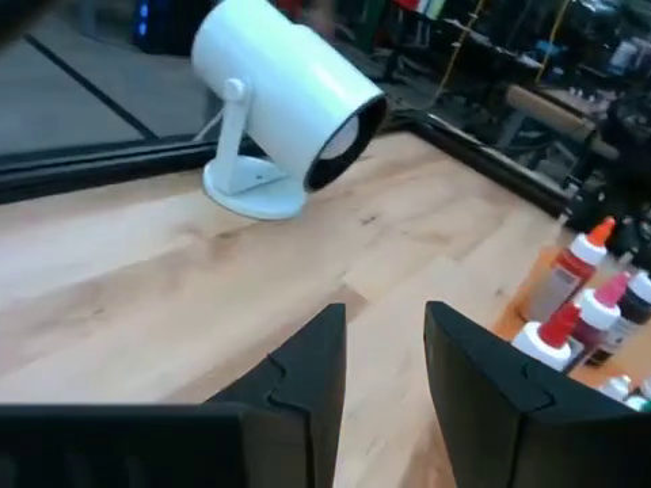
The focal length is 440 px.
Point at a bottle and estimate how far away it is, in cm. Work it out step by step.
Position in the image: (577, 262)
Opposite edges: (526, 319), (614, 222)
Apparent span = √((614 - 526)² + (319 - 222)²) = 131 px
Real span ≈ 11.8 cm
Distance from the camera = focal length · real span / apparent span = 440 · 11.8 / 131 = 39.6 cm
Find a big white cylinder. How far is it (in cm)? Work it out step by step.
Position in the image: (313, 92)
Opposite edges: (245, 128), (323, 39)
Apparent span = √((323 - 245)² + (128 - 39)²) = 118 px
Real span ≈ 9.7 cm
Distance from the camera = focal length · real span / apparent span = 440 · 9.7 / 118 = 36.2 cm
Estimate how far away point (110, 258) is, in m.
0.307
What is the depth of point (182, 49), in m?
3.501
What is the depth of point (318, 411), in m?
0.065
